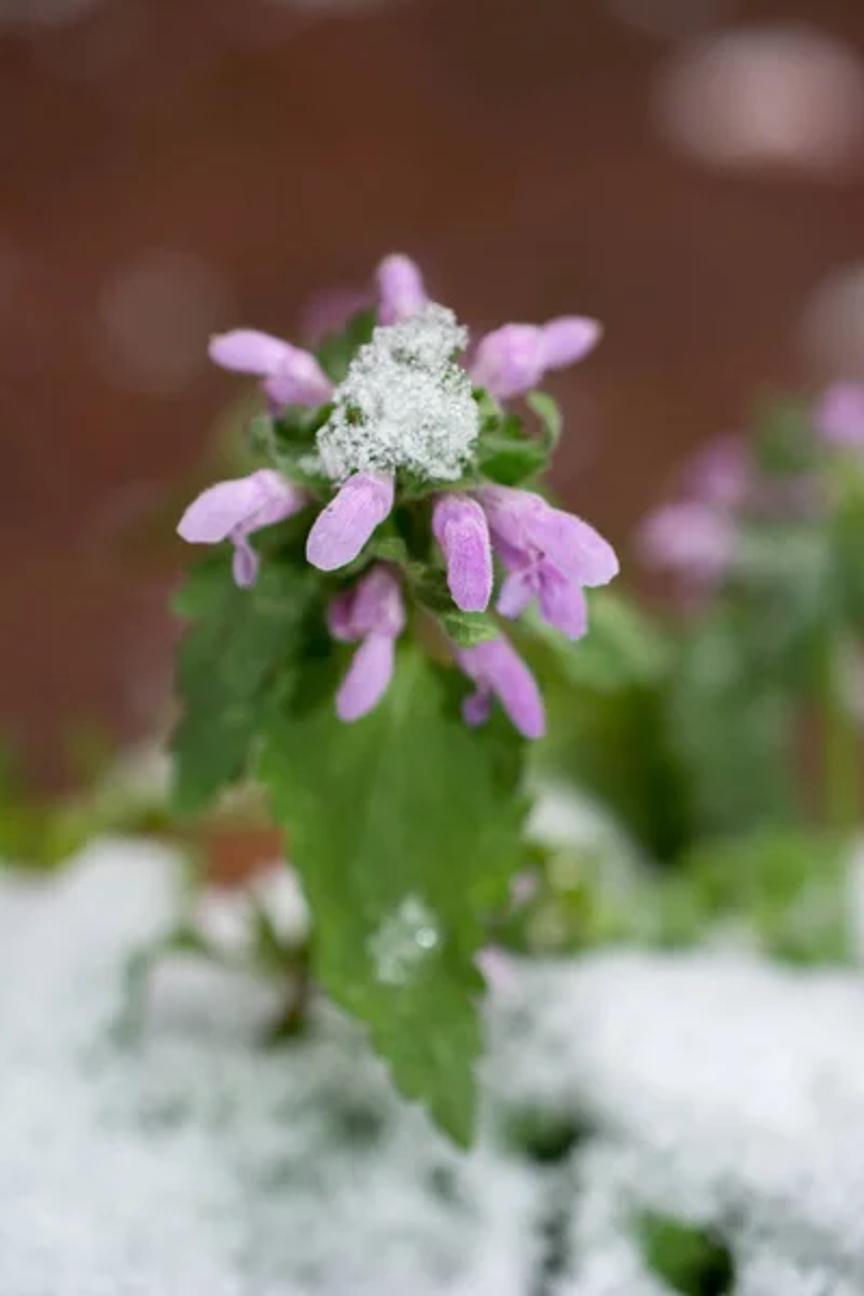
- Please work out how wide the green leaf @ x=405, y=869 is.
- Around 1.2 cm, I'd say.
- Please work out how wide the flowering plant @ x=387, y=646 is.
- Around 2.2 cm, I'd say.
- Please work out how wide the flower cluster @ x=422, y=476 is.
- Around 2.4 cm, I'd say.
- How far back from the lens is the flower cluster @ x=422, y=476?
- The flower cluster @ x=422, y=476 sits about 11.8 cm away.
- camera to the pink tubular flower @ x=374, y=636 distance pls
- About 12.2 cm from the camera.
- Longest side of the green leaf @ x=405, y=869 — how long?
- It's about 2.8 cm long.
